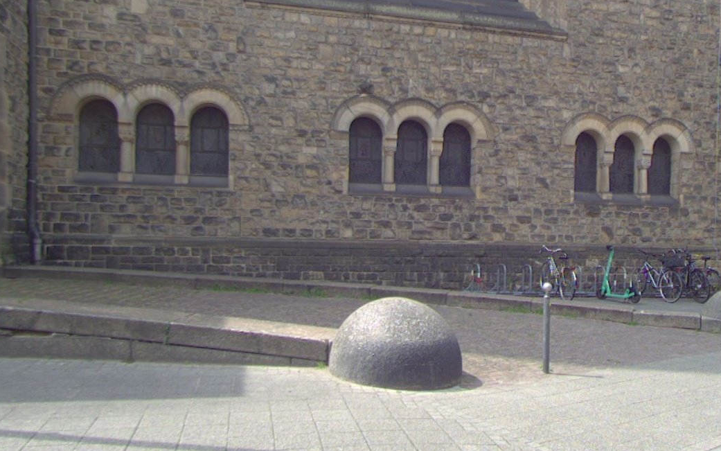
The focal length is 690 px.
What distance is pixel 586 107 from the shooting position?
51.5ft

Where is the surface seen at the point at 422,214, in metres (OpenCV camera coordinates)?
(1.37, -0.23, 15.01)

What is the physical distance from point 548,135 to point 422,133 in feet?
9.62

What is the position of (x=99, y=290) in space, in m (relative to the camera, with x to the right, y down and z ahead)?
(-3.88, 0.95, 10.85)

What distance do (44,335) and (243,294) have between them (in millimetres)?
4849

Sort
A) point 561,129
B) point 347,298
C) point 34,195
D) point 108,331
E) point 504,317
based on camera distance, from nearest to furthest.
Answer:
point 108,331, point 504,317, point 347,298, point 34,195, point 561,129

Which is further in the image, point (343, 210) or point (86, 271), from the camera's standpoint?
point (343, 210)

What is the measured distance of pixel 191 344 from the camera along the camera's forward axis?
695 centimetres

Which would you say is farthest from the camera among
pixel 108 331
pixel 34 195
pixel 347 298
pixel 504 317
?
pixel 34 195

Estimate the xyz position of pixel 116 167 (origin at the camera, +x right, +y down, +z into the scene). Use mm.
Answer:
(-4805, -1100, 14487)

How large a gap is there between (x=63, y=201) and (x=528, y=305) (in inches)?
355

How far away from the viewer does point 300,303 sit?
11.1m

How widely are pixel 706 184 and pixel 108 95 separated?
1357 cm

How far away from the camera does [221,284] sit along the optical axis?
1239 cm

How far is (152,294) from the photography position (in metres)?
10.9

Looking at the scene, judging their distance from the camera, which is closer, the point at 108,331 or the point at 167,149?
the point at 108,331

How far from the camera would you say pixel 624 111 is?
51.8 feet

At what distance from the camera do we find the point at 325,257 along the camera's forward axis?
47.9ft

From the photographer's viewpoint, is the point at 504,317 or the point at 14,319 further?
the point at 504,317

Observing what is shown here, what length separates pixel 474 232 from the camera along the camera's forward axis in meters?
15.1

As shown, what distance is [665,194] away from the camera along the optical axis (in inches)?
642

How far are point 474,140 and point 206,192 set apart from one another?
19.3 ft

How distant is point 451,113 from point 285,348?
31.0 feet
